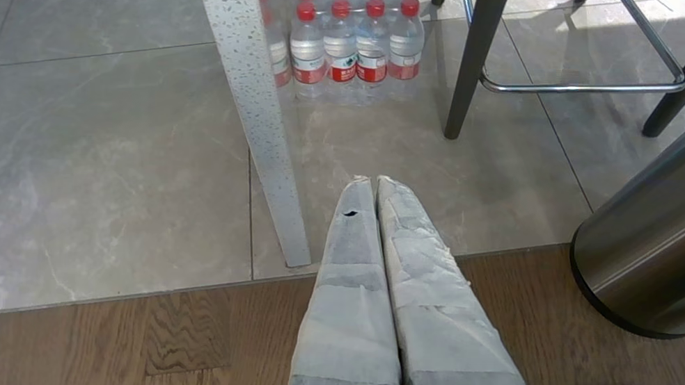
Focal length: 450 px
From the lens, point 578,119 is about 93.3 cm away.
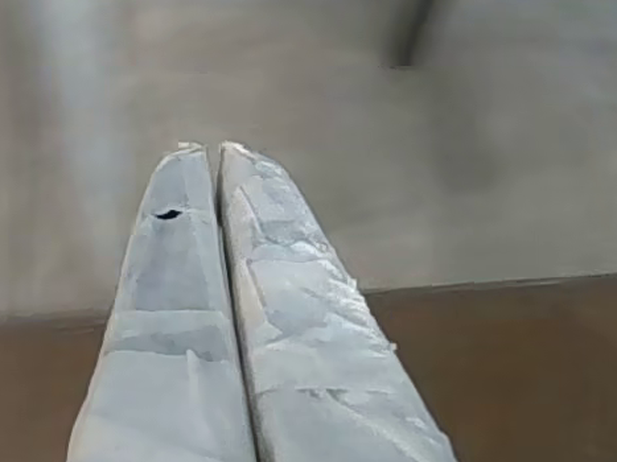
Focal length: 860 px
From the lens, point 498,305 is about 81.1 cm away.
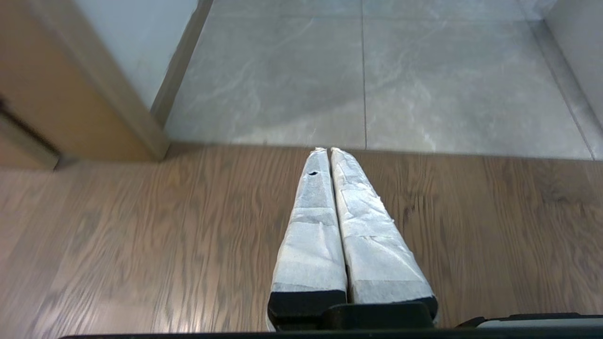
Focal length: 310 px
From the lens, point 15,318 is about 65.9 cm away.
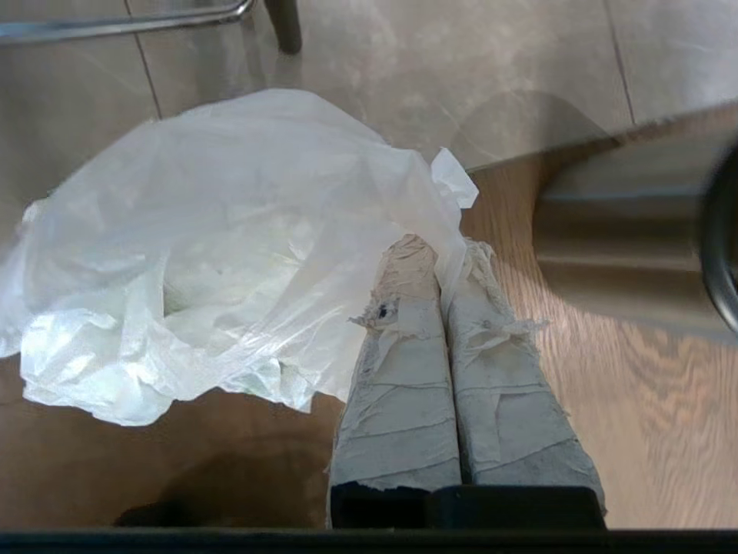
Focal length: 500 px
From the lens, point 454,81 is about 65.8 cm away.
